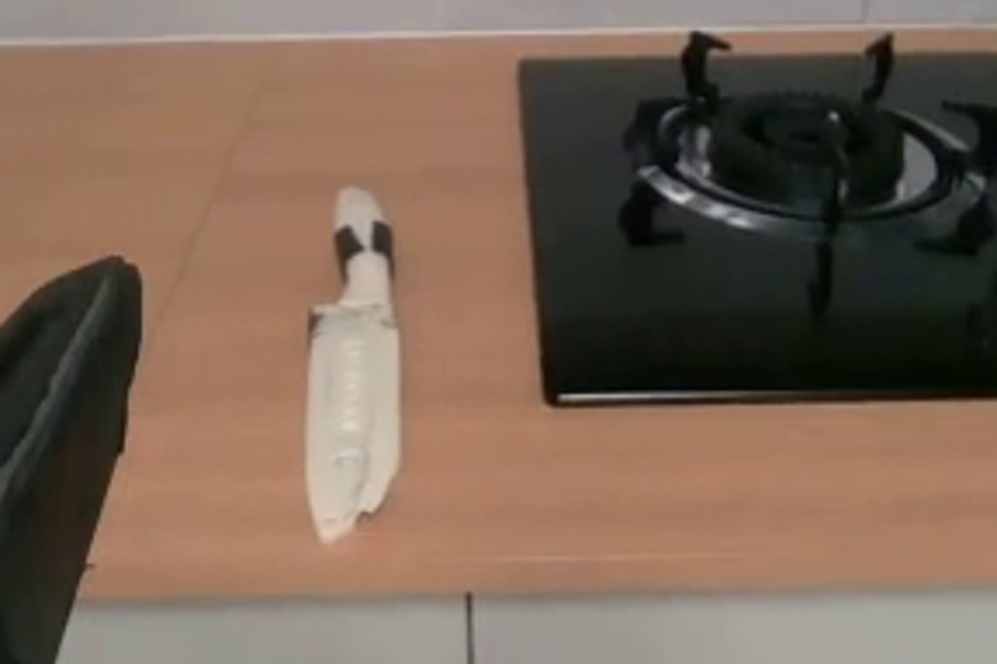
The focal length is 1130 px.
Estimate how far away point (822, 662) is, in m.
0.527
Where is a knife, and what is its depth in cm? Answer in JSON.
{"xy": [361, 368], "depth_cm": 52.5}
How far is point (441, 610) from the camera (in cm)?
49.1
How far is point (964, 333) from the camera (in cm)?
56.2
